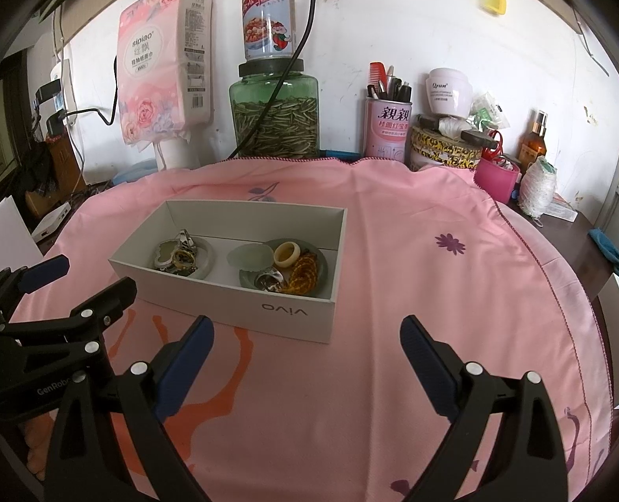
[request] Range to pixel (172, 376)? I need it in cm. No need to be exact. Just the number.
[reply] 6
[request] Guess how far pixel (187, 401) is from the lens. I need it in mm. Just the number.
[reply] 117
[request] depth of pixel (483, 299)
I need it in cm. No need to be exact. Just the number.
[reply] 17
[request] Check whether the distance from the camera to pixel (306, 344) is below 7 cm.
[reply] nope
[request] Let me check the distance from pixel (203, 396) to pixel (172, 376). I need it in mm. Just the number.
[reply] 82
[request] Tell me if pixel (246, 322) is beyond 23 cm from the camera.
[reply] nope
